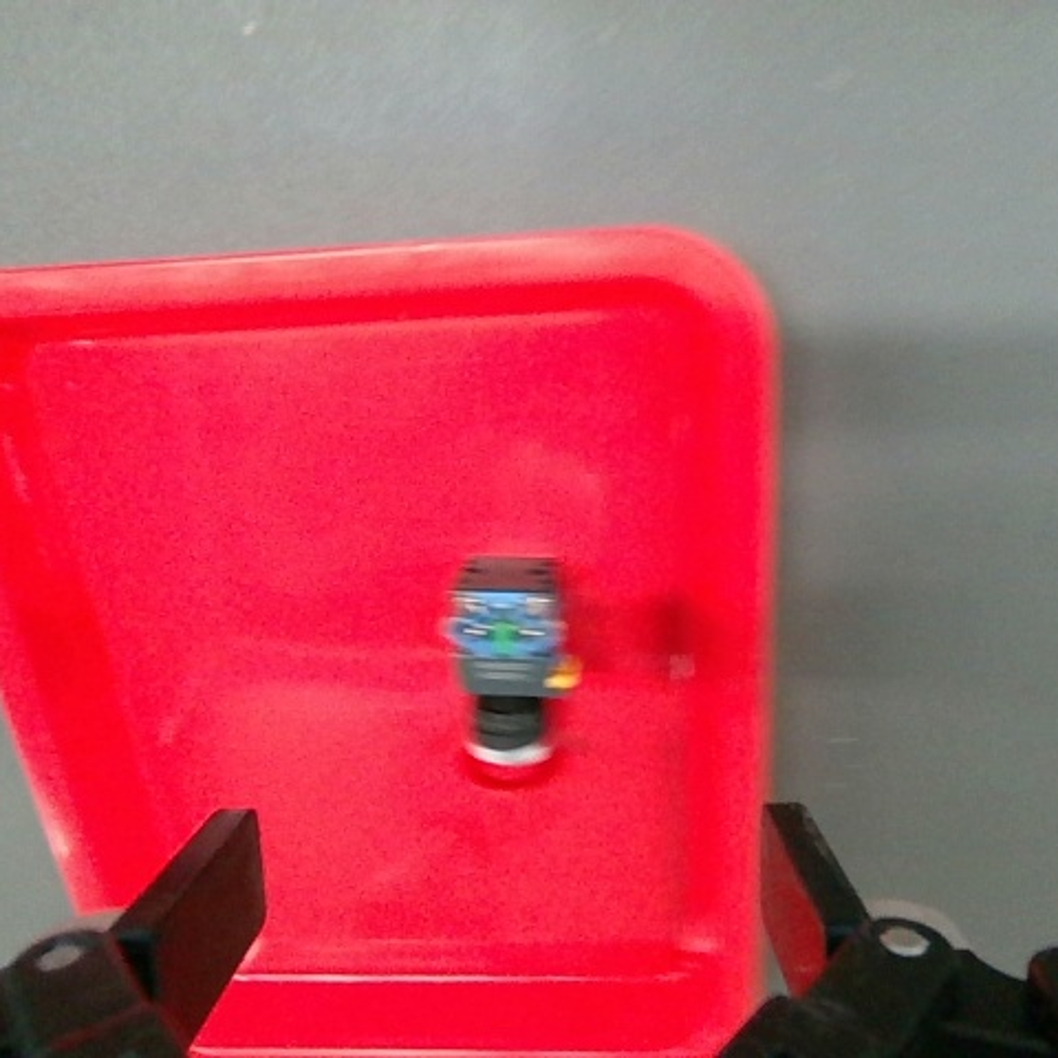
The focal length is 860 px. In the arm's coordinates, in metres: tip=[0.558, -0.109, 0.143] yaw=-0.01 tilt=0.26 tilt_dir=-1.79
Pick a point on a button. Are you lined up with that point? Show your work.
Button: pixel (508, 662)
Where the gripper would land: (556, 604)
Gap right in the picture ≈ -0.016 m
Gap up in the picture ≈ -0.018 m
Picture right, in the arm's axes = (cos(yaw), sin(yaw)) = (cos(-0.01), sin(-0.01)) = (1.000, -0.010)
Picture up, in the arm's axes = (-sin(yaw), cos(yaw)) = (0.010, 1.000)
Move = gap right × picture right + gap up × picture up = -0.016 × (1.000, -0.010) + (-0.018) × (0.010, 1.000) = (-0.016, -0.018) m
New position = tip + move = (0.558, -0.109) + (-0.016, -0.018) = (0.542, -0.127) m
Length of the move = √((-0.016)² + (-0.018)²) = 0.024 m
Lined up (within 0.02 m)? 0.024 ≥ 0.02, so no
